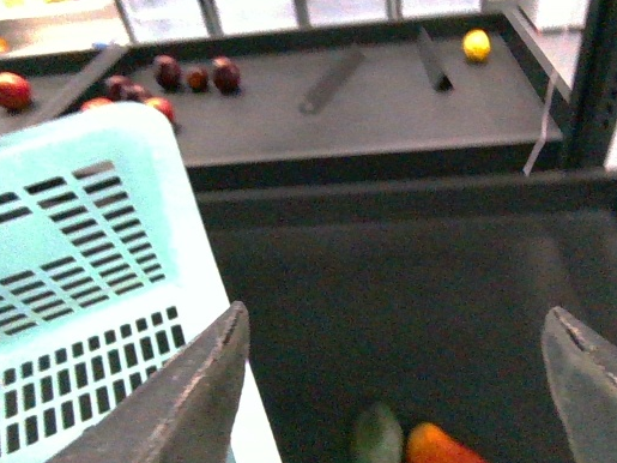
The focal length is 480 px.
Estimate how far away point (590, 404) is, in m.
0.082
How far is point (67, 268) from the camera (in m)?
0.359
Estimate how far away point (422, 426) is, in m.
0.502
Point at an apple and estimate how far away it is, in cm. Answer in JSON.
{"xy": [8, 89], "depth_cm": 135.0}
